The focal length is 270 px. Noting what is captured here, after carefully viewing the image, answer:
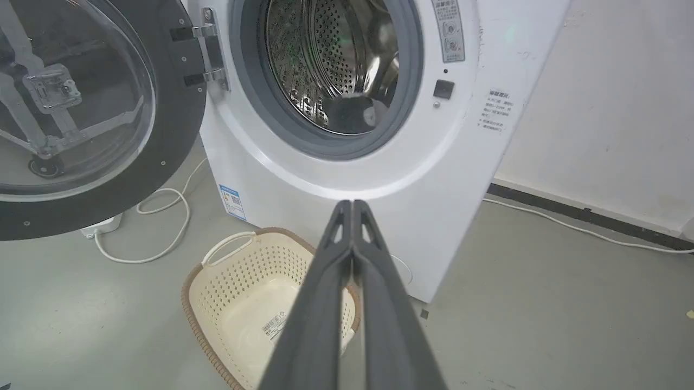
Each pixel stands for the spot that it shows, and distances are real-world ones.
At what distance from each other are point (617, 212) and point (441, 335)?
2.355 ft

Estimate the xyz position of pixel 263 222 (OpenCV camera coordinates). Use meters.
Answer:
(-0.221, 0.080, 0.721)

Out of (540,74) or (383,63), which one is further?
(383,63)

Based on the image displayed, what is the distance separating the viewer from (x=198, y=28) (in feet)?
1.453

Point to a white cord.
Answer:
(135, 261)

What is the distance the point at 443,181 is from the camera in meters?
0.400

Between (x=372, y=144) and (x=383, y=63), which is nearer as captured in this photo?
(x=372, y=144)

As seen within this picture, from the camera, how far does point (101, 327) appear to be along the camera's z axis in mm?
552

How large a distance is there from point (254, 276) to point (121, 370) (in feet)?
0.982

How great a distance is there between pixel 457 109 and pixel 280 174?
0.378m

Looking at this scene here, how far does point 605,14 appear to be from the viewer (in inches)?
23.09

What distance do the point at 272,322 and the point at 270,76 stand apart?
51.9cm

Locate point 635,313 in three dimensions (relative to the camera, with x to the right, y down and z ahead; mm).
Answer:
(717, 299, 605)

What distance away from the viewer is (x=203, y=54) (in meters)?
0.465

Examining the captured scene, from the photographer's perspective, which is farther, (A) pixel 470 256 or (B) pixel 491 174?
(A) pixel 470 256

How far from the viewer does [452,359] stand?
0.535m

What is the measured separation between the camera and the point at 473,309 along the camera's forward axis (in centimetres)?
62.0

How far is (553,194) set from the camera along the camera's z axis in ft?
2.790
